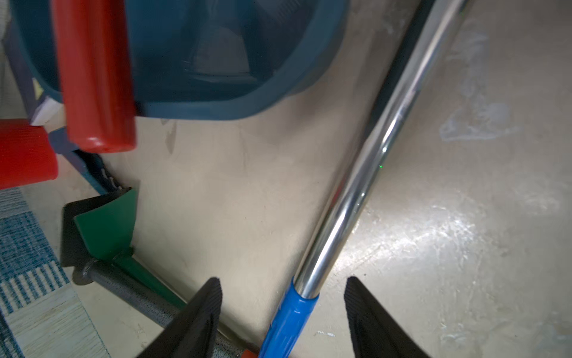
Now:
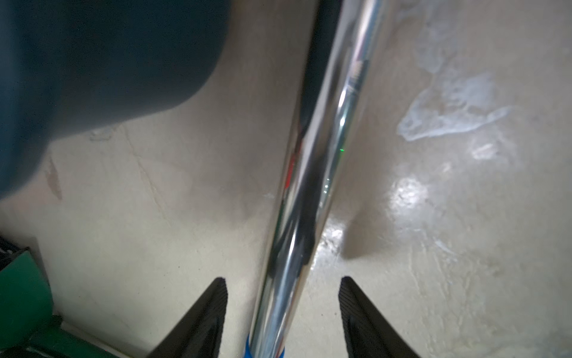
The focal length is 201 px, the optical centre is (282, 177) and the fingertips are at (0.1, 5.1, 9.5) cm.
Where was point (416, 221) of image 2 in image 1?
[443, 201]
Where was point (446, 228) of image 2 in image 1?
[466, 210]
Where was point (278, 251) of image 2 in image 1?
[327, 221]
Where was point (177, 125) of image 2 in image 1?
[277, 110]
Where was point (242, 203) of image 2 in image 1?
[310, 173]
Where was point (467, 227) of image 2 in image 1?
[483, 212]
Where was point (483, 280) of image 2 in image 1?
[493, 259]
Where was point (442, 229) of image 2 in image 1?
[463, 211]
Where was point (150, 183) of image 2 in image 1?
[243, 149]
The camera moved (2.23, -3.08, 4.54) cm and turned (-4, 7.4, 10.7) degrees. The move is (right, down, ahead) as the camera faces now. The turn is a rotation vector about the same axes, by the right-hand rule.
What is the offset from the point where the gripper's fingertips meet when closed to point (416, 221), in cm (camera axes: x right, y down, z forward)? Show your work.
Match in image 1: (443, 201)
Lens distortion: small
With the camera's turn undone = (443, 201) rotated by (4, -7.4, -10.7) degrees = (404, 160)
Shift in y = 160 - 221 = -61 px
Pixels from centre = 160 - 177 = -17 px
Depth = (focal length * move down - pixels from centre * move ahead) / shift = (201 * (-3.08) - (-17) * 4.54) / (-61) = (-619.08 - (-77.18)) / (-61) = -541.9 / (-61) = 8.9 cm
Right of the camera = (x - centre x) * depth / focal length = (416 - 282) * 8.9 / 201 = 5.9 cm
Down from the camera = (y - centre y) * depth / focal length = (221 - 177) * 8.9 / 201 = 1.9 cm
From the fingertips = (right, down, depth) - fingertips = (5.9, 1.9, 8.9) - (0.1, 5.1, 9.5) = (5.8, -3.2, -0.6) cm
Is that point where the fingertips would close? no
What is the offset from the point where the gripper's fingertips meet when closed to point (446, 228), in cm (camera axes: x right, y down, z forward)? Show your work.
Match in image 1: (466, 210)
Lens distortion: small
With the camera's turn undone = (466, 210) rotated by (4, -7.4, -10.7) degrees = (424, 164)
Shift in y = 164 - 228 = -64 px
Pixels from centre = 164 - 177 = -13 px
Depth = (focal length * move down - pixels from centre * move ahead) / shift = (201 * (-3.08) - (-13) * 4.54) / (-64) = (-619.08 - (-59.02)) / (-64) = -560.06 / (-64) = 8.8 cm
Right of the camera = (x - centre x) * depth / focal length = (446 - 282) * 8.8 / 201 = 7.2 cm
Down from the camera = (y - centre y) * depth / focal length = (228 - 177) * 8.8 / 201 = 2.2 cm
From the fingertips = (right, down, depth) - fingertips = (7.2, 2.2, 8.8) - (0.1, 5.1, 9.5) = (7.1, -2.9, -0.7) cm
Is that point where the fingertips would close? no
